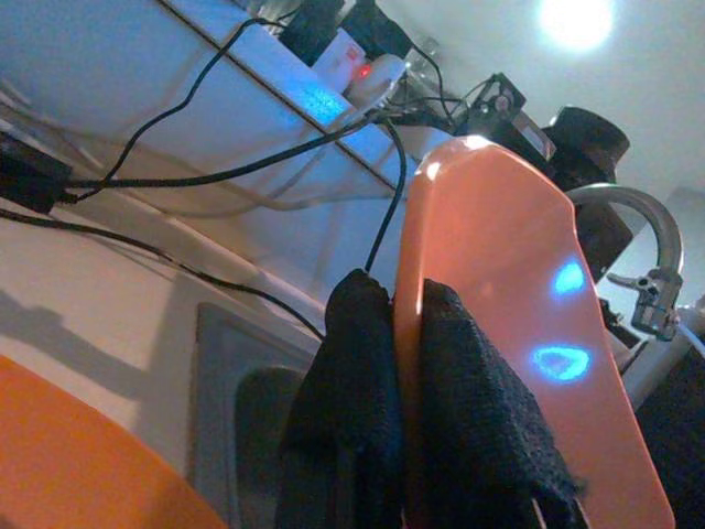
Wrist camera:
how far apart point x=161, y=322 and point x=251, y=100
[m] Answer in JSON. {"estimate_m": 0.221}
How far is point x=161, y=322 from where the picture was taken (m)? Answer in JSON. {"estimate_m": 0.346}
Along the viewing direction, how far away is point x=306, y=56 (m)? Answer in JSON. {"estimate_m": 0.471}
Estimate depth: point x=251, y=100. [m] Answer in JSON. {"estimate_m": 0.417}
What's the range from the camera to point x=470, y=380 (m)? Answer in JSON. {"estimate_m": 0.063}
Estimate the distance from the camera to point x=415, y=316. [m] Answer in JSON. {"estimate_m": 0.078}
Checking: how far is point x=331, y=35 from my camera right now (m)? Answer in JSON. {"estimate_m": 0.474}
What's the camera depth reading for point x=228, y=191 (m)? Answer in JSON. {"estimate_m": 0.452}
